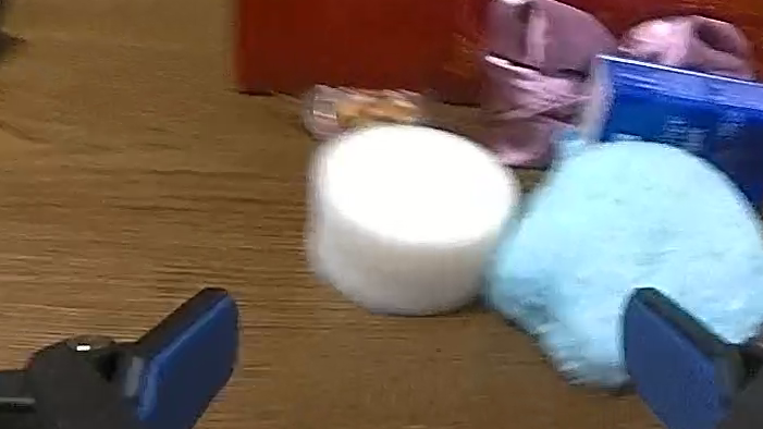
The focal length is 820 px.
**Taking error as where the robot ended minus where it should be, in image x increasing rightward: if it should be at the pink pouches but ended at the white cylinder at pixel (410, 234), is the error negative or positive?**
Negative

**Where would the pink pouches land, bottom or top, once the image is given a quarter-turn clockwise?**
Bottom

